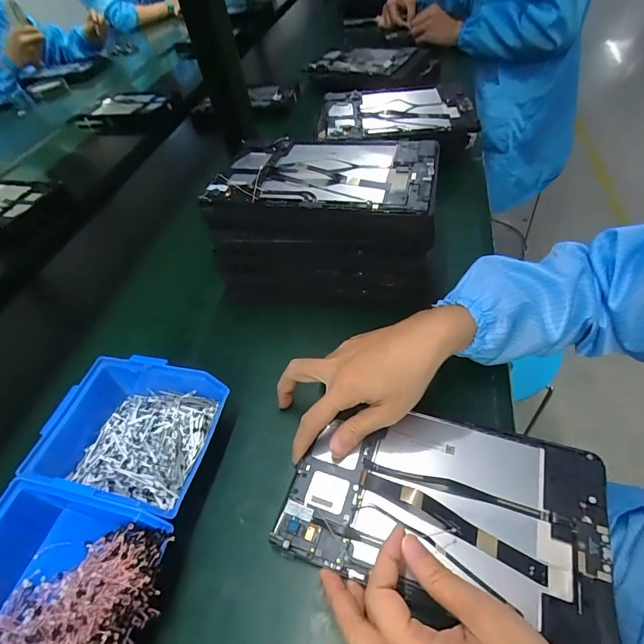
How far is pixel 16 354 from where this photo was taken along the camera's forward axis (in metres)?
0.936

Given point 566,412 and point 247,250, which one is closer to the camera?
point 247,250

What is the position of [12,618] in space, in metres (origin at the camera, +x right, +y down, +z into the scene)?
(-0.230, 0.221, 0.291)

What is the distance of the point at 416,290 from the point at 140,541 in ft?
1.162

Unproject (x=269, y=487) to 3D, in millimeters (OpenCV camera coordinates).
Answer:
(-47, 150, 353)

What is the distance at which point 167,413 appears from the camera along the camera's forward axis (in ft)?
1.256

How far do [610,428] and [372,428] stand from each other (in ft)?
3.165

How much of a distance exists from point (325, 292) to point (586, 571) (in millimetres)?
345

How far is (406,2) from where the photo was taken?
3.610ft

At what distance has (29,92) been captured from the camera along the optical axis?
1.260m

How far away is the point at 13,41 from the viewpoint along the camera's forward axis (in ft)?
3.641

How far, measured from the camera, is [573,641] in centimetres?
25.6

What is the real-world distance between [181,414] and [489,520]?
28.5cm

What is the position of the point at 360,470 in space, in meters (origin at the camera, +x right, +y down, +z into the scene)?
(0.034, 0.129, 0.340)

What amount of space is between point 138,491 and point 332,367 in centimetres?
20.0

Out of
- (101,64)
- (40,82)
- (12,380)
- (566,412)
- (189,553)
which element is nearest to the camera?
(189,553)

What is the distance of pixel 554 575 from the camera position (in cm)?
27.7

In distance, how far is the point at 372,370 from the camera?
333mm

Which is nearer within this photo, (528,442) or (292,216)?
(528,442)

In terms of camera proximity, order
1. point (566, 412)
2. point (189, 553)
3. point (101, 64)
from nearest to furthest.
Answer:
1. point (189, 553)
2. point (566, 412)
3. point (101, 64)

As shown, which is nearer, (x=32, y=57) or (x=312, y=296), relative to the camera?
(x=312, y=296)

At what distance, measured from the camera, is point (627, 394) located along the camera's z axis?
955 mm

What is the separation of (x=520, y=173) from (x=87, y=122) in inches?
46.10
